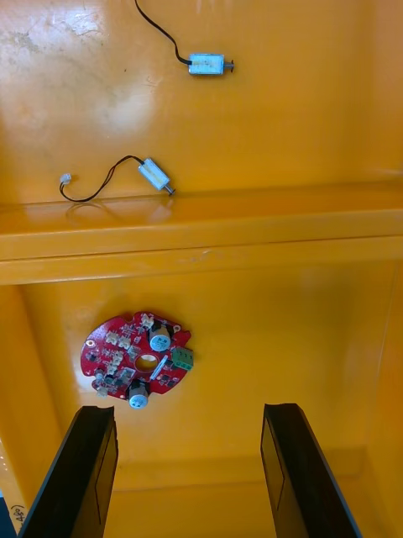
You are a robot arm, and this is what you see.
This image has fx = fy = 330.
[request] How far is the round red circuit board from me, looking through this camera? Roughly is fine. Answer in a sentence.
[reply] The camera is 11 in from the round red circuit board.
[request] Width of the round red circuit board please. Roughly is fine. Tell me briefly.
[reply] 4 in, roughly.
